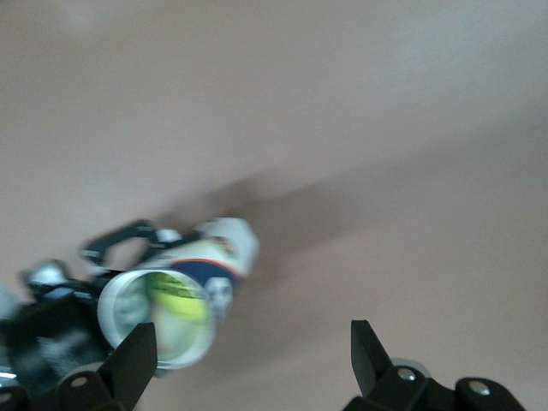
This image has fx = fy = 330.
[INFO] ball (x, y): (178, 300)
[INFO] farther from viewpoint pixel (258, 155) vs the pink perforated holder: can't see any pink perforated holder
